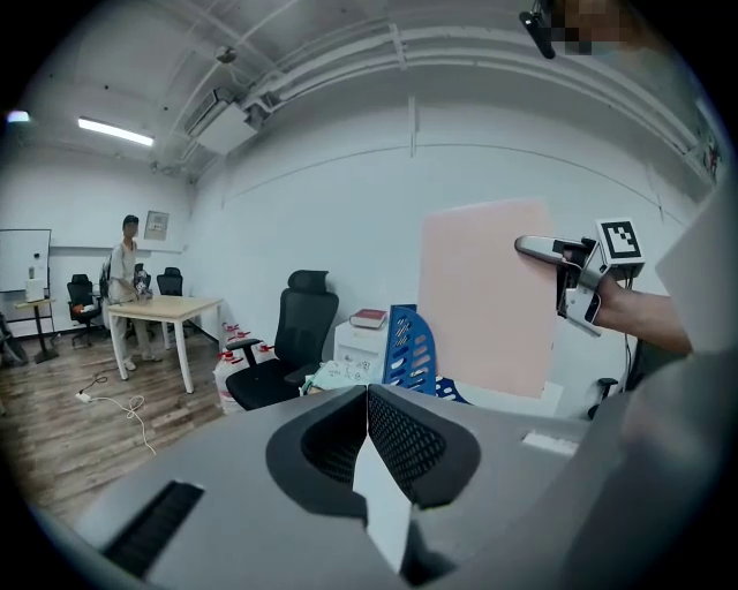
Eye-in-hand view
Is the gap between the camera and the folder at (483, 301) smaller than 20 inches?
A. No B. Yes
B.
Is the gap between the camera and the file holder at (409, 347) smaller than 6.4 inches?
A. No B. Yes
A.
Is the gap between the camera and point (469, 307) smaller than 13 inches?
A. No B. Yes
B.
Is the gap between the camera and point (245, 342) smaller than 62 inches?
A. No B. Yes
B.
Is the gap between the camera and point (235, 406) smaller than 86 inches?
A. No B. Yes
B.
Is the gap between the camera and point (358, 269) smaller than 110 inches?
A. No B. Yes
B.
